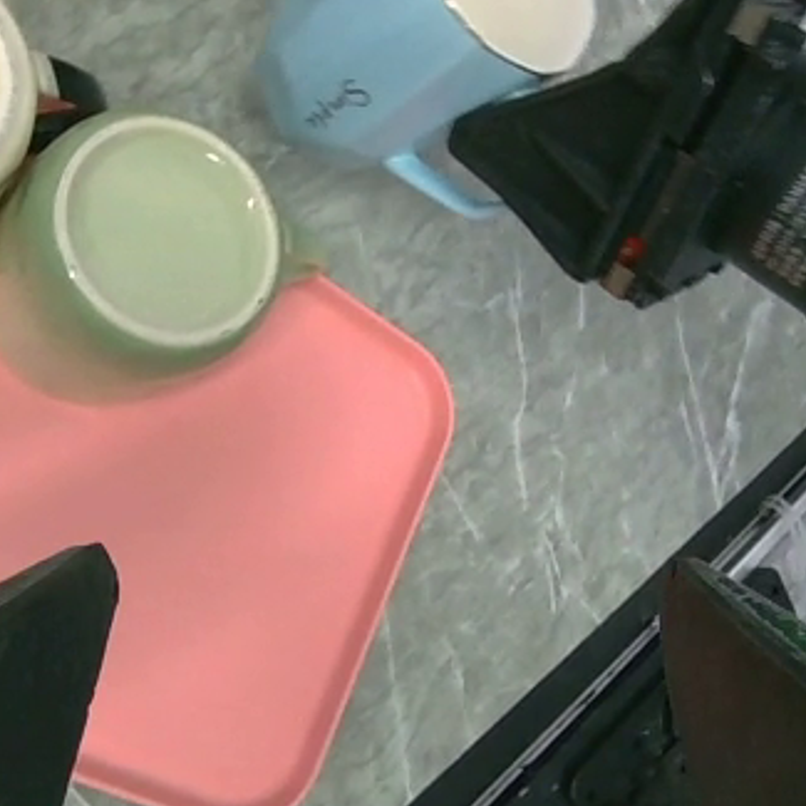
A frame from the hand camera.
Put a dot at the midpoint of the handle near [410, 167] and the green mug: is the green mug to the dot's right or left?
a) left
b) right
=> a
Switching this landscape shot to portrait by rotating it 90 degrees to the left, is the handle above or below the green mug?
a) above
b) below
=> a
